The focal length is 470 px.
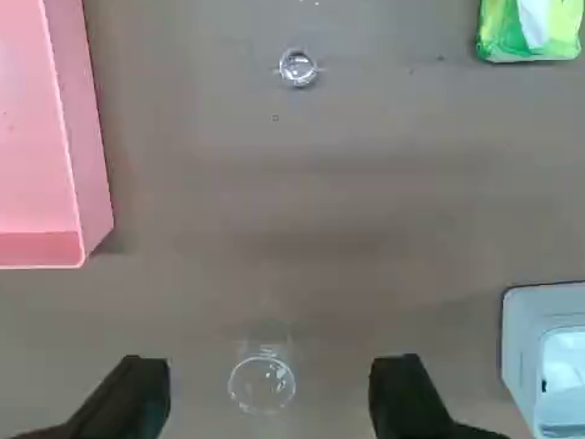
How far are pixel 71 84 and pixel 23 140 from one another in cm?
13.9

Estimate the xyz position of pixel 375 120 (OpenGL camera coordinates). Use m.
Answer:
(0.097, 0.116, -0.550)

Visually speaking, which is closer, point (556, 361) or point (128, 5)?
point (128, 5)

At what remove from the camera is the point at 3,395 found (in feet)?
2.25

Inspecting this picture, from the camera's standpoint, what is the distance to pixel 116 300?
2.077 feet

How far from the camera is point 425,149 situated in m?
0.56

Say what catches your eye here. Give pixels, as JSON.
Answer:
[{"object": "larger clear glass vessel", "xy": [261, 382]}]

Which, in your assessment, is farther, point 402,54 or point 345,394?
point 345,394

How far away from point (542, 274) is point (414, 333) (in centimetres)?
17.9

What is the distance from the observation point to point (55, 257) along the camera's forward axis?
53.2cm

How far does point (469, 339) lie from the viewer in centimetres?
62.4

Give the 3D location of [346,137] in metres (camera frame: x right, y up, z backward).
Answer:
(0.064, 0.097, -0.557)

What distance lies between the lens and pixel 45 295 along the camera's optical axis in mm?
637

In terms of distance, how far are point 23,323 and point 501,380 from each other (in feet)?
2.16

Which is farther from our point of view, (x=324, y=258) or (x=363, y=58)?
(x=324, y=258)

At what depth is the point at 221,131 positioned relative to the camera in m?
0.56

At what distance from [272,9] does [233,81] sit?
9.0cm

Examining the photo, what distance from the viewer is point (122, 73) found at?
550mm
